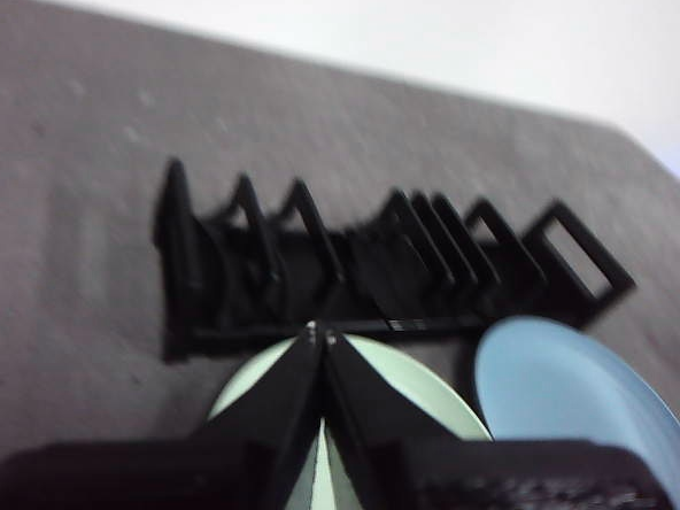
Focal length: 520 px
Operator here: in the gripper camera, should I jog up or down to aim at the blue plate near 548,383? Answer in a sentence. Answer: Go down.
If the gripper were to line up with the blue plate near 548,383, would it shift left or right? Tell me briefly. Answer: Right, judging by the image.
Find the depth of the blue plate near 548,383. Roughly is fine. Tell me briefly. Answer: Close to 45 cm.
